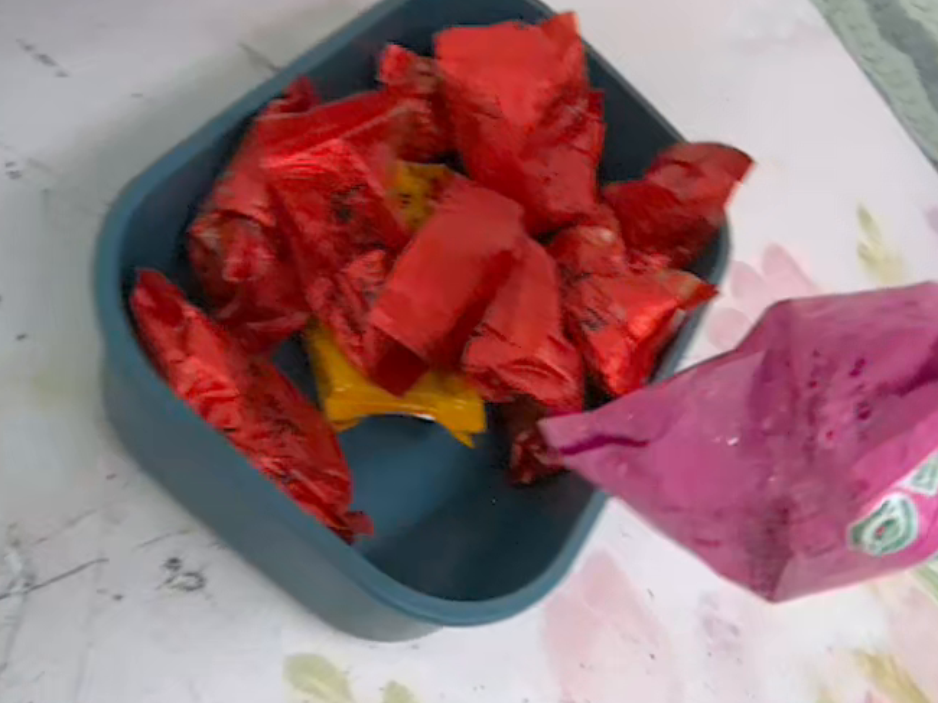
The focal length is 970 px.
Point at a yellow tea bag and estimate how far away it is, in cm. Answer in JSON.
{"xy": [373, 402], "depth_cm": 32.5}
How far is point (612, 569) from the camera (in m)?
0.384
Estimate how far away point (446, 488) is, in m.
0.359
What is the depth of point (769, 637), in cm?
41.2
